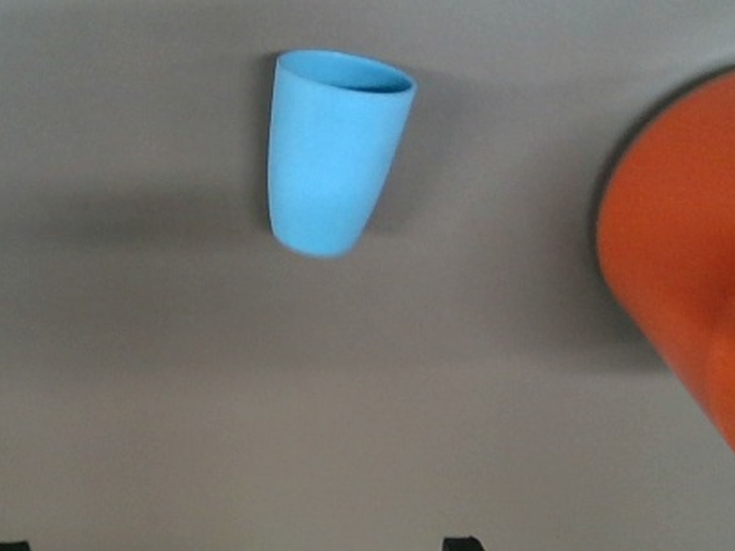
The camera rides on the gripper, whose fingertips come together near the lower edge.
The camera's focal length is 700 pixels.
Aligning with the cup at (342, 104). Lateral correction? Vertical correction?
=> Right: 43 mm, up: 136 mm
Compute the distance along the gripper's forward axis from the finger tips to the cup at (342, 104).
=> 217 mm
